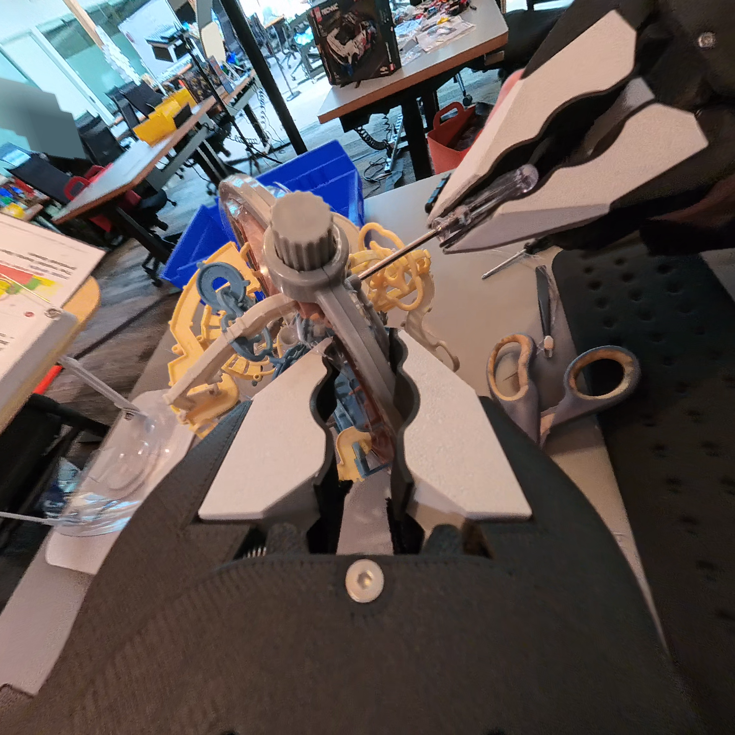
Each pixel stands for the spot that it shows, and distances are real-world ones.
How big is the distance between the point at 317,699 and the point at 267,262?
0.104 metres

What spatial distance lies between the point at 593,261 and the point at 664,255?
0.057m

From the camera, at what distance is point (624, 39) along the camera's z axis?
0.118 m

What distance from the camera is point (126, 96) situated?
2739mm

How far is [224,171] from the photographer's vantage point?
2779 mm

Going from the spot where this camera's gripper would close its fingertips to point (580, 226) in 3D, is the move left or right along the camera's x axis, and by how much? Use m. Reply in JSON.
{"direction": "right", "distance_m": 0.099}

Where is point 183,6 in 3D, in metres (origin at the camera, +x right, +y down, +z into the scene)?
(-2.428, -4.753, 4.062)

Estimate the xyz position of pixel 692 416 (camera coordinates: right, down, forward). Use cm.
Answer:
(20.9, 3.2, 19.8)

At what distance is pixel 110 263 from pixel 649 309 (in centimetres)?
471.7

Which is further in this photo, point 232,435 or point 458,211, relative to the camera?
point 458,211

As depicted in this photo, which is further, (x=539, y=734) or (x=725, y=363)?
(x=725, y=363)

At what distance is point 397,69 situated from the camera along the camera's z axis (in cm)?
125.3

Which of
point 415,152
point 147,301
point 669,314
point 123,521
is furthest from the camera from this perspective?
point 147,301

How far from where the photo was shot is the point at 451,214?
0.132m

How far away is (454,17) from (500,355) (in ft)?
6.058

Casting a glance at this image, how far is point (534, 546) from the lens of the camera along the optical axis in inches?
2.26

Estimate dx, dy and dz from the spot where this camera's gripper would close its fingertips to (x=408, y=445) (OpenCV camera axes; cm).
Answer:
(1.0, 3.5, -7.4)

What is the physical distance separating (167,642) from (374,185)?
2561 mm

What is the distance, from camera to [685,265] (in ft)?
0.814

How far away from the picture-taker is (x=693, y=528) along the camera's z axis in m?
0.173

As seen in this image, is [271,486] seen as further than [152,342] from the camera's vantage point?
No

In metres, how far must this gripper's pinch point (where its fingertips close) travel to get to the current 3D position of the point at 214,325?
0.077

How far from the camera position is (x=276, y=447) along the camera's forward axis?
0.254 feet

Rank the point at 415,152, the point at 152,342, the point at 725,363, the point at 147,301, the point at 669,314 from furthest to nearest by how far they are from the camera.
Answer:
the point at 147,301 → the point at 152,342 → the point at 415,152 → the point at 669,314 → the point at 725,363

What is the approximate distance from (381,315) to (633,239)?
0.893ft

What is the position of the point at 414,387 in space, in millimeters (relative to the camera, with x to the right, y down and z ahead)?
(15, 7, 98)

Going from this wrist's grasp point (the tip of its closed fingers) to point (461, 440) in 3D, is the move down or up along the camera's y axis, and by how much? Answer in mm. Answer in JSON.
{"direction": "down", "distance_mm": 34}
